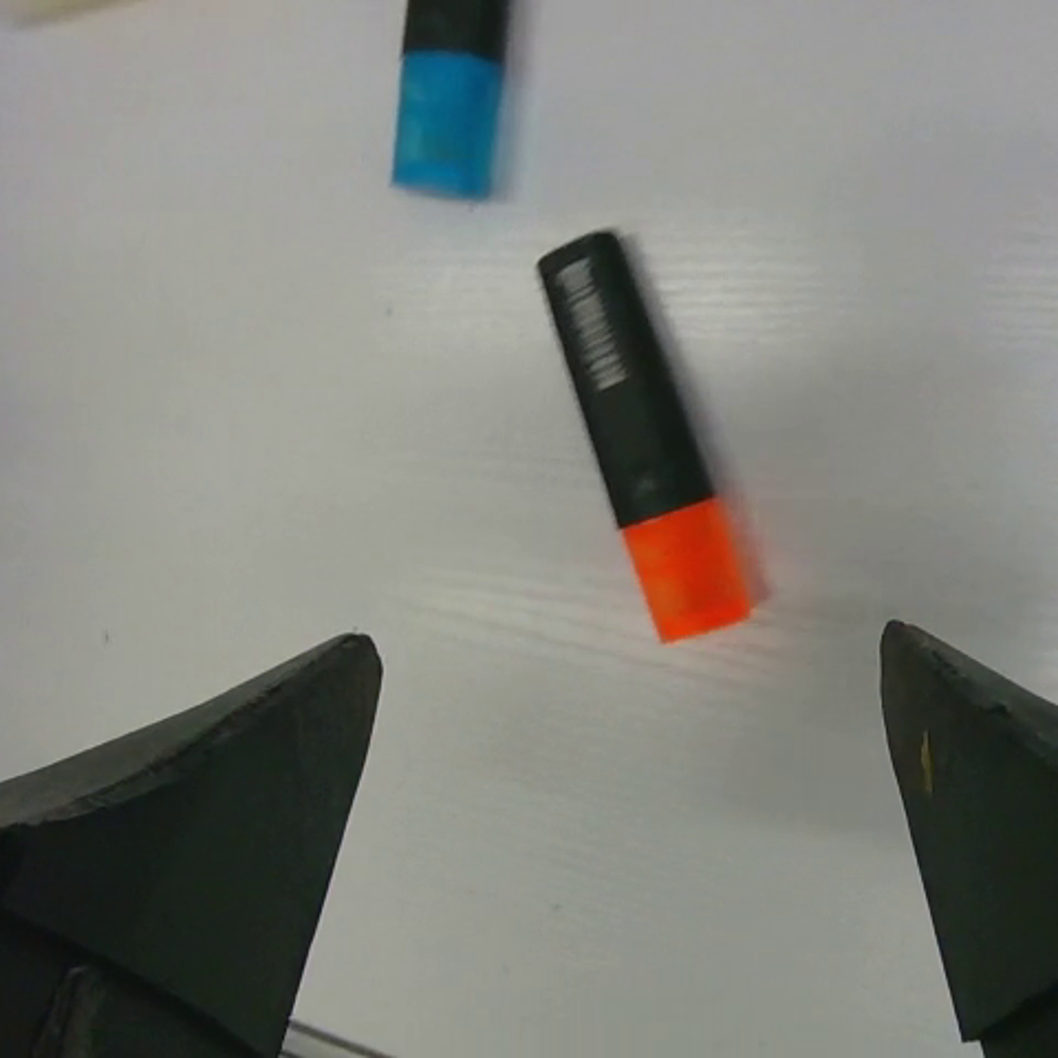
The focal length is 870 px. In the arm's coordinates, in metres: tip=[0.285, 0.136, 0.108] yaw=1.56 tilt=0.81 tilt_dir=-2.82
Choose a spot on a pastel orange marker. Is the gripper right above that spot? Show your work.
Pastel orange marker: at (668, 512)
Spot straight below the gripper: (734, 575)
Error right in the image ≈ -0.015 m
Error up in the image ≈ 0.016 m
Image right, in the arm's axes = (cos(yaw), sin(yaw)) = (cos(1.56), sin(1.56)) = (0.011, 1.000)
Image up, in the arm's axes = (-sin(yaw), cos(yaw)) = (-1.000, 0.011)
Move = error right × image right + error up × image up = -0.015 × (0.011, 1.000) + 0.016 × (-1.000, 0.011) = (-0.016, -0.015) m
Target = tip + move = (0.285, 0.136) + (-0.016, -0.015) = (0.269, 0.121) m
Distance to move = √((-0.016)² + (-0.015)²) = 0.022 m
Lined up (within 0.02 m)? 0.022 ≥ 0.02, so no
